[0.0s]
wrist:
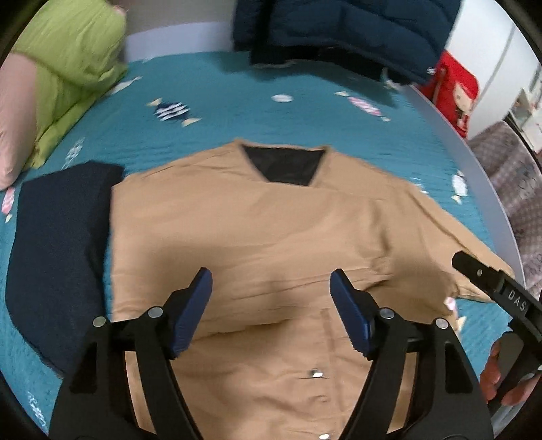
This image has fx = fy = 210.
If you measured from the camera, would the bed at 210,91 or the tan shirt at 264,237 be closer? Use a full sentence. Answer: Of the two, the bed at 210,91 and the tan shirt at 264,237, the one nearest the camera is the tan shirt.
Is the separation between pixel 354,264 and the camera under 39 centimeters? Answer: yes
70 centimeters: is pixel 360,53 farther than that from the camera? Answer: no
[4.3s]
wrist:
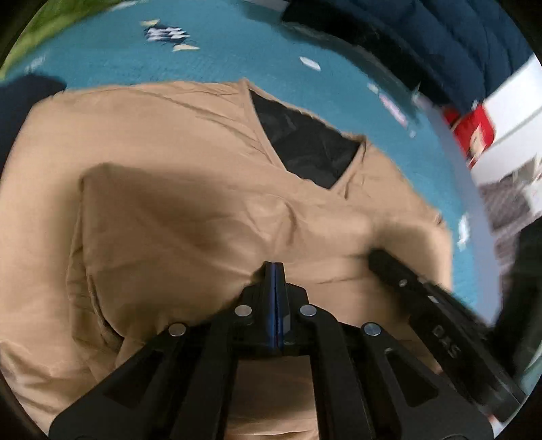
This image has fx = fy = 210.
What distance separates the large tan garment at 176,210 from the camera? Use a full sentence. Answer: Seen from the camera, the large tan garment at 176,210 lies at a depth of 11 centimeters.
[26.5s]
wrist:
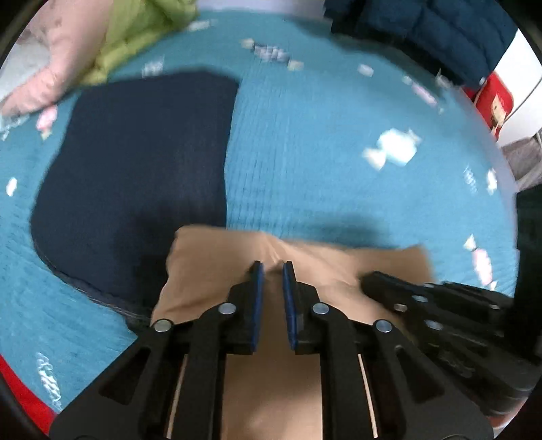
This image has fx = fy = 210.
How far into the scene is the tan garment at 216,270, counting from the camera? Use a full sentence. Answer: Measured from the camera, the tan garment at 216,270 is 12 centimeters away.
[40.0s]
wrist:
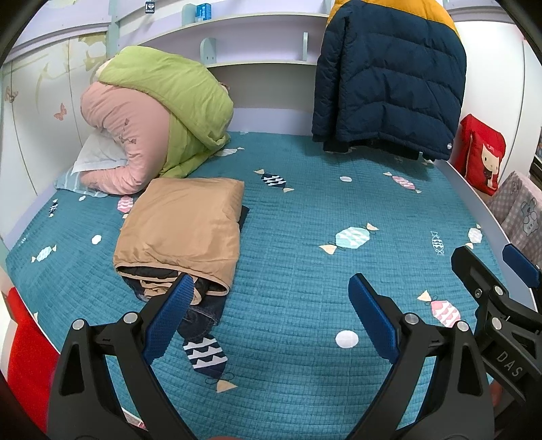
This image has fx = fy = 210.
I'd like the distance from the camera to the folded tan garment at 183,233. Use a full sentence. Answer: The camera's distance to the folded tan garment at 183,233 comes out to 34 centimeters.
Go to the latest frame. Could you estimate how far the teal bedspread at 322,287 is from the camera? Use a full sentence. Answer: Measured from the camera, the teal bedspread at 322,287 is 39 centimeters away.
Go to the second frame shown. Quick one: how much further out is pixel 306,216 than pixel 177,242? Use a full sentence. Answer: Depth-wise, pixel 306,216 exceeds pixel 177,242 by 3 centimeters.
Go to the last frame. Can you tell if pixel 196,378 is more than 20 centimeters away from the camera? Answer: yes
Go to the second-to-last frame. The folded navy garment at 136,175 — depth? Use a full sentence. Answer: The folded navy garment at 136,175 has a depth from the camera of 17 centimeters.
